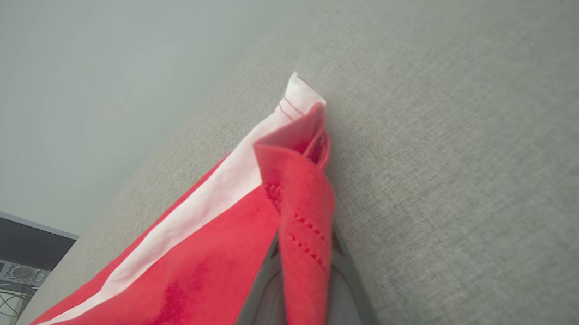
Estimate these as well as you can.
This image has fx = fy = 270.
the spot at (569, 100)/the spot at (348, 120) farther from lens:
The spot at (348, 120).
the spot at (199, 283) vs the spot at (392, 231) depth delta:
1 in.
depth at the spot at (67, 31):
21 in.
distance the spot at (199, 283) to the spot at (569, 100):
6 in.
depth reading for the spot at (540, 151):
3 in.
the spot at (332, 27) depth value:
8 in.
